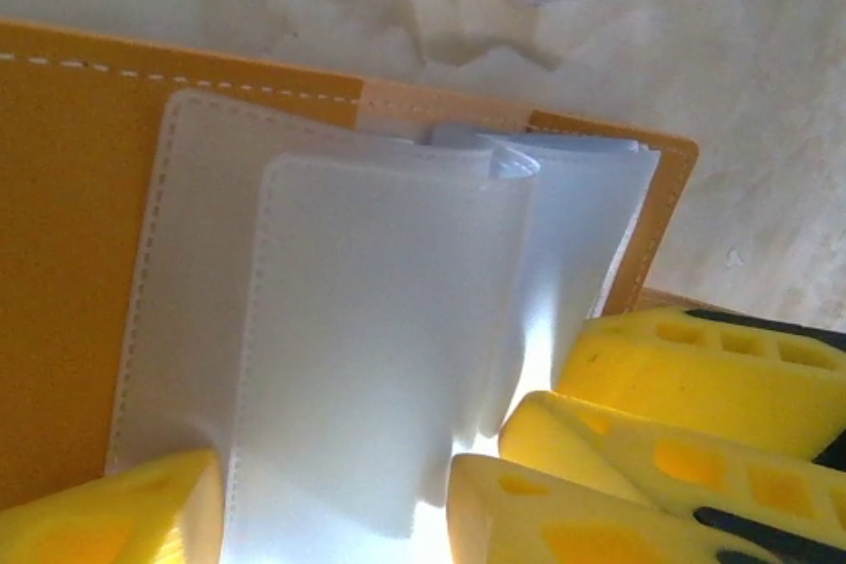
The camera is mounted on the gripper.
| gripper-frame in-plane TCP move to the card holder at (386,264) (inches; count left and up as positive) | (0, 1) |
